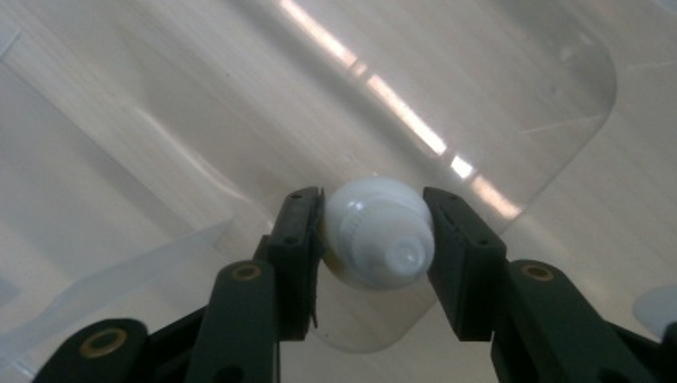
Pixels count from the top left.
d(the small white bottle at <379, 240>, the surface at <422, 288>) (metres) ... 0.09
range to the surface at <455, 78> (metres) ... 0.15
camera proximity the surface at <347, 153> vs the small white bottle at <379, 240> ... small white bottle at <379, 240>
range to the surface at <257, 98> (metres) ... 0.15
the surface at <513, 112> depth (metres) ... 0.15
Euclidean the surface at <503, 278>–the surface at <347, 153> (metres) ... 0.09
